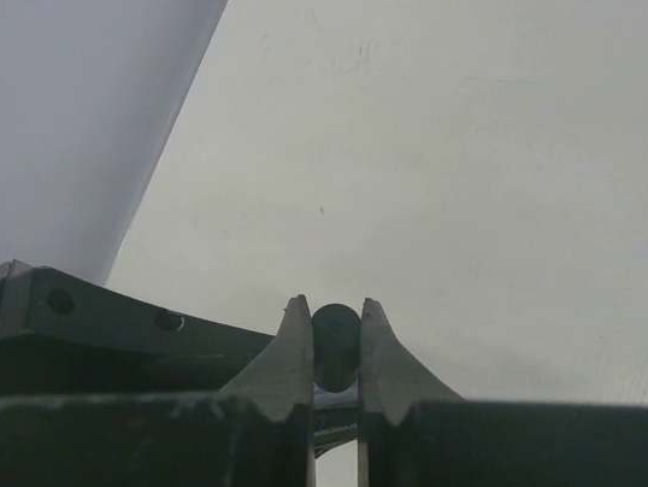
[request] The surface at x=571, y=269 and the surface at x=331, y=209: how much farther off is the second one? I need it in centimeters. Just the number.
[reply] 13.3
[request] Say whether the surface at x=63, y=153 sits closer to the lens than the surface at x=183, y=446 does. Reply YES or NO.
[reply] NO
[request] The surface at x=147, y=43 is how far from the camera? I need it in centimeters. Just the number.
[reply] 72.0
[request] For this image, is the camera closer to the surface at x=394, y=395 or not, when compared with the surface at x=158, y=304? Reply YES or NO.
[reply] YES
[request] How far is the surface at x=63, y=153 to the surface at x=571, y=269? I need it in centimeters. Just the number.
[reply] 64.1
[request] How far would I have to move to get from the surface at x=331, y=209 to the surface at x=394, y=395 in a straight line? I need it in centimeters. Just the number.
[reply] 44.6
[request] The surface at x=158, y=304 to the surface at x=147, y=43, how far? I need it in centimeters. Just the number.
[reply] 39.8
